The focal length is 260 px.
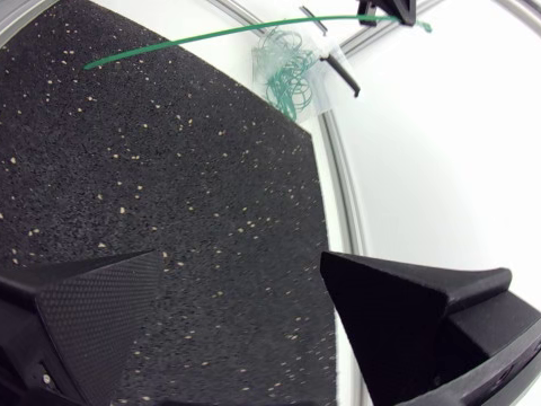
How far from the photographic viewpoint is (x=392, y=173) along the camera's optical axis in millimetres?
544

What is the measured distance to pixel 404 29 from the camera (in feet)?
1.975

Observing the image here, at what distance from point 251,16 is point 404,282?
0.801m

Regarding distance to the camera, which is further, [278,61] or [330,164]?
[330,164]

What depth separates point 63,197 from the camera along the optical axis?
173mm

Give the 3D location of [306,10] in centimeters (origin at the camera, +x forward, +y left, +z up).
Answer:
(51.8, -10.5, 48.8)

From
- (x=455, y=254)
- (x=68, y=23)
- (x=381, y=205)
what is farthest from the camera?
(x=381, y=205)

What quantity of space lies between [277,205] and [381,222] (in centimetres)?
27.7

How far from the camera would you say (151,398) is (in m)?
0.162

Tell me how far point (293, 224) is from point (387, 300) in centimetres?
33.5

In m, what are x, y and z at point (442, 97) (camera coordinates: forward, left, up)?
(0.480, -0.425, 0.244)

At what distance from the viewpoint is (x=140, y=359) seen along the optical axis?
17.3 cm

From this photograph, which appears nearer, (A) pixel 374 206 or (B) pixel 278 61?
(B) pixel 278 61

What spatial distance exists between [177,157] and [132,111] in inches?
3.17

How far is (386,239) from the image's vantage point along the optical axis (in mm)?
511

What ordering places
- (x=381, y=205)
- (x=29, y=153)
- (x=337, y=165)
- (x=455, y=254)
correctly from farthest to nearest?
(x=337, y=165) → (x=381, y=205) → (x=455, y=254) → (x=29, y=153)

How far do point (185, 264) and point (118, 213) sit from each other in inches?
3.31

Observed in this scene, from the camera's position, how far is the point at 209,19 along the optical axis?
1.640 feet

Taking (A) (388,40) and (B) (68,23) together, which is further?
(A) (388,40)

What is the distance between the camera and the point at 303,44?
0.380 metres

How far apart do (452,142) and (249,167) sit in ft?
1.455

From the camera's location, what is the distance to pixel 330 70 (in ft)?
1.409

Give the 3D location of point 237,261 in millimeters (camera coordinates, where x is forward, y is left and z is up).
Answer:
(297, 39, -69)
